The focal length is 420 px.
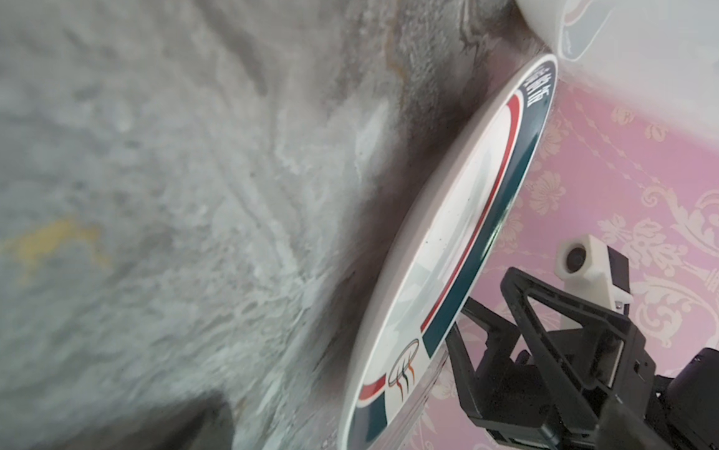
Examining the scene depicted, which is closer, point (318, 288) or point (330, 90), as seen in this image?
point (330, 90)

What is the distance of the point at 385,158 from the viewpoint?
117 millimetres

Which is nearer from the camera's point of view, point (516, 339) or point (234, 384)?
point (234, 384)

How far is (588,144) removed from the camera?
46.4 centimetres

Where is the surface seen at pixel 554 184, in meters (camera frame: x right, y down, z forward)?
(0.243, -0.047, 0.490)

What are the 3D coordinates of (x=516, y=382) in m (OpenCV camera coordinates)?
(0.104, 0.095, 0.272)

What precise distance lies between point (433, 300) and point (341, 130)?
0.168 m

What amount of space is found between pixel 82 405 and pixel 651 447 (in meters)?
0.095

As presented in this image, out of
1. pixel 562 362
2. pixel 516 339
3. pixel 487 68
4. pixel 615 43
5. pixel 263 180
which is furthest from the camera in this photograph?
pixel 516 339

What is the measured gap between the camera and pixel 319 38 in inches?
2.83

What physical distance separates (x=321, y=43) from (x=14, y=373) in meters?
0.060

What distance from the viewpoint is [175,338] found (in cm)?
8.1

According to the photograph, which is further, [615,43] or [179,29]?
[615,43]

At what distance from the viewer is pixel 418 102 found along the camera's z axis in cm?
11.7

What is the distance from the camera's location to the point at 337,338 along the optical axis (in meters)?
0.155

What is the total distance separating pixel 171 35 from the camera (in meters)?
0.052

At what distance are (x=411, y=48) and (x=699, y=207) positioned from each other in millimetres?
488

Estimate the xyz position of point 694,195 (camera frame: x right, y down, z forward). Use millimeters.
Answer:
(375, -30, 421)

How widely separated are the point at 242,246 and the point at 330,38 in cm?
3.9

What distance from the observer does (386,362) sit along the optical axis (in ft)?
0.685

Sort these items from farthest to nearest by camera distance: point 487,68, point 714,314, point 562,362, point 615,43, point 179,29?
point 714,314
point 562,362
point 487,68
point 615,43
point 179,29

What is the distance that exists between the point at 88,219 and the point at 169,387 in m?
0.042

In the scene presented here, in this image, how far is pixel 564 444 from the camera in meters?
0.225
